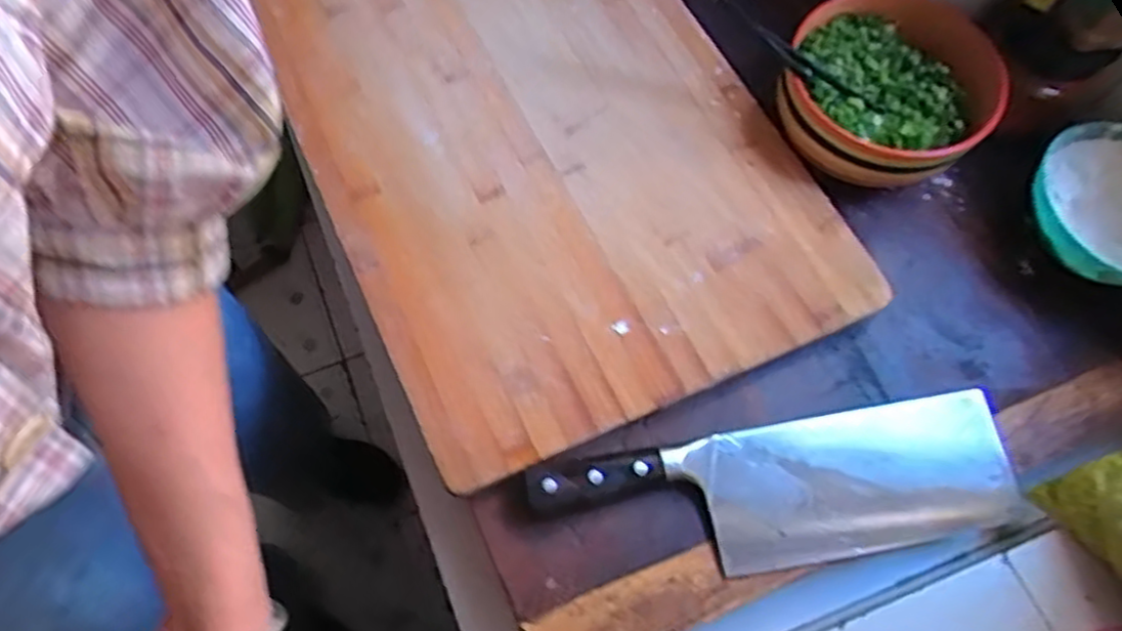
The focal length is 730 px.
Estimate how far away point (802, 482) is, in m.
0.464
